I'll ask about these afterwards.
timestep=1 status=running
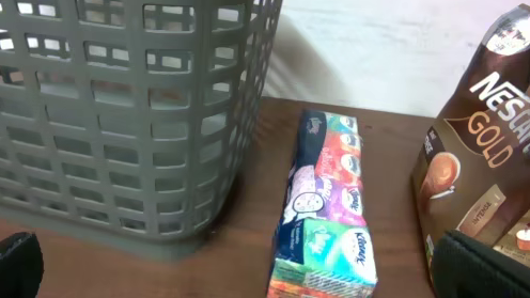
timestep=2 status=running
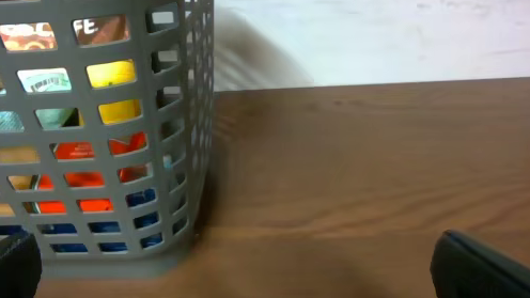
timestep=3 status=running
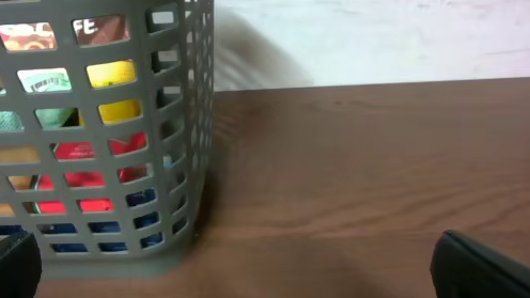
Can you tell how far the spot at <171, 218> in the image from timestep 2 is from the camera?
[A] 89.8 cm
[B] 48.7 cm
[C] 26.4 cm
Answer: [C] 26.4 cm
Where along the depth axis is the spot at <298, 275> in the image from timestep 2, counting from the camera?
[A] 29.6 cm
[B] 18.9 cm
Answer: [A] 29.6 cm
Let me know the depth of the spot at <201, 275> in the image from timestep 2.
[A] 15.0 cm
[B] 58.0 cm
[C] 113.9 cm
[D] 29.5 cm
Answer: [D] 29.5 cm
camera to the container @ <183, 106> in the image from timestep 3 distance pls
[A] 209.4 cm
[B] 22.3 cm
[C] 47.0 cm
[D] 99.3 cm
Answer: [B] 22.3 cm
